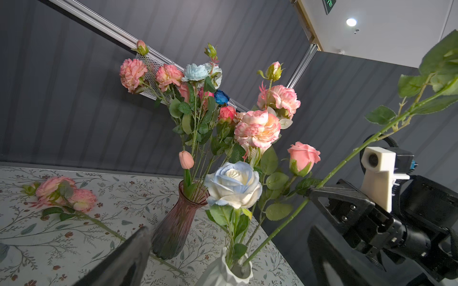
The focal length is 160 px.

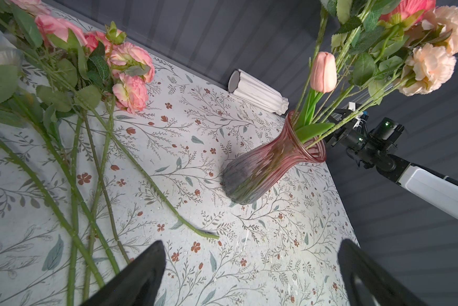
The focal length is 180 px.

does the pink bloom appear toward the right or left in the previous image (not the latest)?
left
